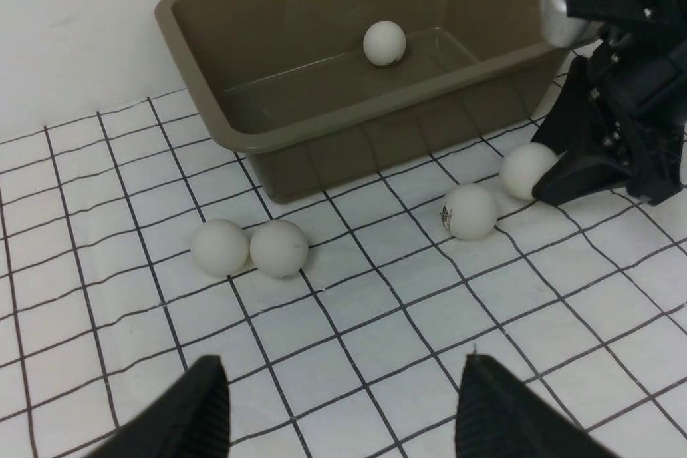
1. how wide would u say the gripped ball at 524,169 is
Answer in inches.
About 1.2 inches, judging by the image.
